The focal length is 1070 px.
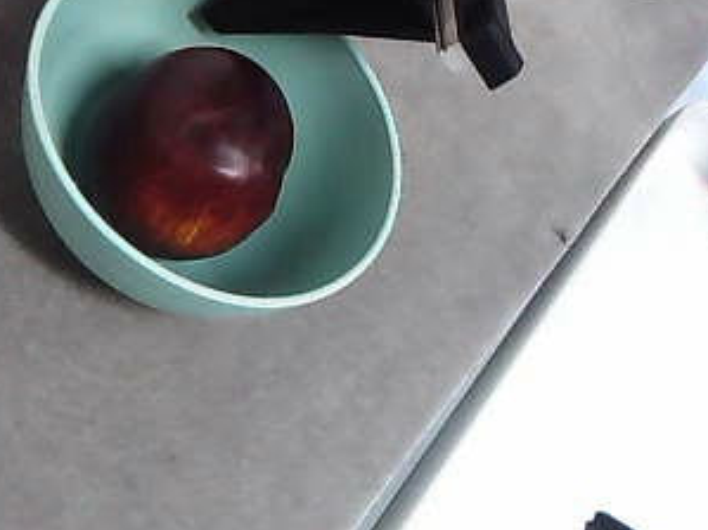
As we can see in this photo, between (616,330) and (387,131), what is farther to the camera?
(616,330)

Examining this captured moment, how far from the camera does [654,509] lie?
1.406 ft

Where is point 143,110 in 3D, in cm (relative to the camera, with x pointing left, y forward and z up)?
(6.2, 31.3, 4.6)

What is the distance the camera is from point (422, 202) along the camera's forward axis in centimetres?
42.4

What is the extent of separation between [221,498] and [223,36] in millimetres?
153

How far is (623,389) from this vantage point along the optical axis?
0.45 metres

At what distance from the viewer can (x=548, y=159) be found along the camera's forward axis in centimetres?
47.4

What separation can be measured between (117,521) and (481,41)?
0.572ft

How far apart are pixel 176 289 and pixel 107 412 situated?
5.2cm

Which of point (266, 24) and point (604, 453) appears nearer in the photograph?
point (266, 24)

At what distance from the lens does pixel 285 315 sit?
1.209 feet

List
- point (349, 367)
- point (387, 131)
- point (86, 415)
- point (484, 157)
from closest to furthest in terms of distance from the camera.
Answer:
point (86, 415) → point (387, 131) → point (349, 367) → point (484, 157)

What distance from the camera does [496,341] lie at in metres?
0.42

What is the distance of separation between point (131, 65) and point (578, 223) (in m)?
0.21

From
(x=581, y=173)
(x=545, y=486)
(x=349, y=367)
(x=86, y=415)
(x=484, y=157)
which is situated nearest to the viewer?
(x=86, y=415)

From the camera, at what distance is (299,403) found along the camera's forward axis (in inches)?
14.09

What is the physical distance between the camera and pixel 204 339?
0.35 metres

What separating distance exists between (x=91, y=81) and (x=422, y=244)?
0.14 meters

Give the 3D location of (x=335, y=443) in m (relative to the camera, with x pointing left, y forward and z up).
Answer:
(0.006, 0.360, -0.060)

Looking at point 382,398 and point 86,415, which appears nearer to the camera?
point 86,415

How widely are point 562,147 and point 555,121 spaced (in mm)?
13

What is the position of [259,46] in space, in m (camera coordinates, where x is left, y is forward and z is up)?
(0.032, 0.361, 0.074)

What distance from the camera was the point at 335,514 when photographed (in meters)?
0.35
